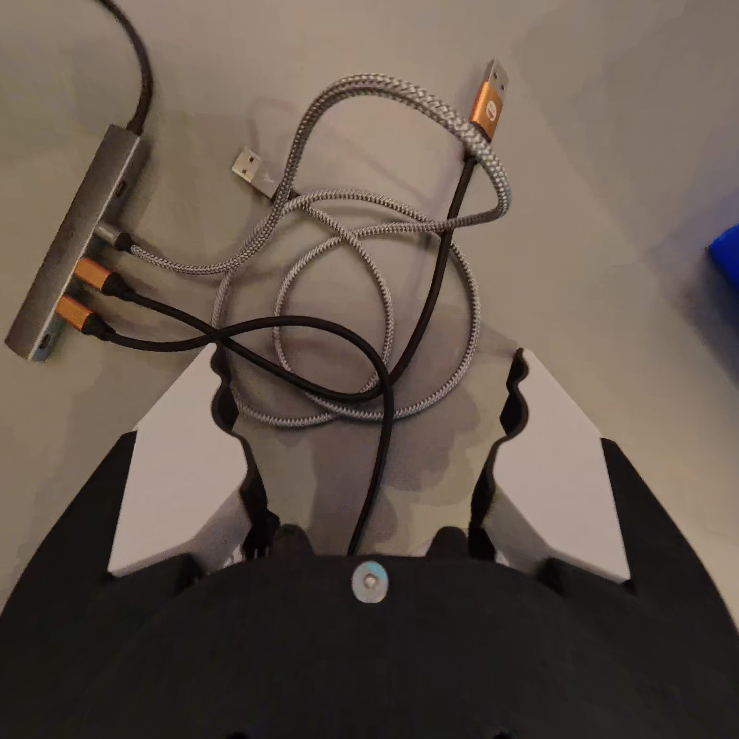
Say the depth of the point at [552, 177]. Use inches. Return JSON. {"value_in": 5.6}
Say the depth of the point at [339, 553]. Use inches. Return JSON. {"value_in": 6.1}
Say the depth of the point at [211, 276]. Use inches. Return JSON. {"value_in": 6.2}
Say the depth of the point at [570, 291]. Use inches. Return JSON. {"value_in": 5.7}
Say the depth of the point at [725, 495]. Use inches. Return JSON. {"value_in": 5.5}
